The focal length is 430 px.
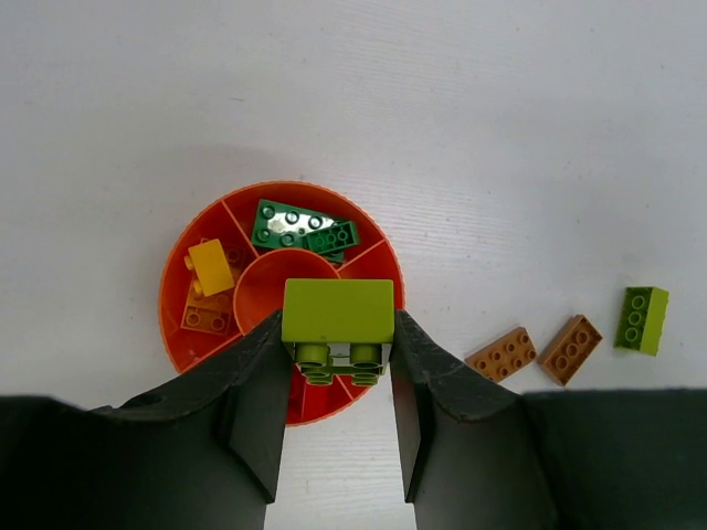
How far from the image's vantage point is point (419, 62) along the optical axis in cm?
39.0

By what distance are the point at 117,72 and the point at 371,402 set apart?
1.092ft

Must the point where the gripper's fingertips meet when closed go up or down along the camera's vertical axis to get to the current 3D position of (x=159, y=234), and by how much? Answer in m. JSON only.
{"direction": "up", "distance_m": 0.045}

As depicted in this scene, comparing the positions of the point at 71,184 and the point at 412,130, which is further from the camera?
the point at 412,130

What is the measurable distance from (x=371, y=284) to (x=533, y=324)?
32.2 cm

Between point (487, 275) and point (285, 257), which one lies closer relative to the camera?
point (285, 257)

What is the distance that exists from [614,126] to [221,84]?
383mm

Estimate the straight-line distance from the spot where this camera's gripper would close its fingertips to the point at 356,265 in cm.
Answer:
15.1

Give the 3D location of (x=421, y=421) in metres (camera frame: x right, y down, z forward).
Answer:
(0.011, 0.025, 0.072)

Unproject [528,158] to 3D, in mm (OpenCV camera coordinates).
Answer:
(164, -108, 411)

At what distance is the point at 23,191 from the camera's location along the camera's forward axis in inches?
12.34

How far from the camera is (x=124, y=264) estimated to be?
32.7 centimetres

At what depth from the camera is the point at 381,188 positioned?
1.235 ft

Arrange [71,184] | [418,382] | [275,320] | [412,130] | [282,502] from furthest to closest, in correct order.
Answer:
[412,130] → [282,502] → [71,184] → [275,320] → [418,382]

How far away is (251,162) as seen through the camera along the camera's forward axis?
35.2cm

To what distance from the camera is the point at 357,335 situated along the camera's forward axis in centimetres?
12.4

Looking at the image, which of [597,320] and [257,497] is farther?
[597,320]

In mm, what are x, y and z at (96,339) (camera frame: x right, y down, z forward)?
(-194, 51, 320)

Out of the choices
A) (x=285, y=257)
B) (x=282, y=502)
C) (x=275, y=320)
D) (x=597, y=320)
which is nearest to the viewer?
(x=275, y=320)

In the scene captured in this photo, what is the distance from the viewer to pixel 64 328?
0.315 metres

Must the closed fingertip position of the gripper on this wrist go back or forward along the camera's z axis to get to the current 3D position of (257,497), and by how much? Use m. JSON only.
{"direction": "back", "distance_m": 0.056}

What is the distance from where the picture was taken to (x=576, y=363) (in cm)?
40.2

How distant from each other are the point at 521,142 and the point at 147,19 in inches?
13.39

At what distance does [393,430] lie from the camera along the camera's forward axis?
0.369 metres

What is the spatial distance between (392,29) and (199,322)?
0.993 ft

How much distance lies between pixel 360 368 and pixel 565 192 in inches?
13.98

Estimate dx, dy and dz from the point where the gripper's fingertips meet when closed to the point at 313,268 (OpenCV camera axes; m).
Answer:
(-0.019, -0.018, 0.103)
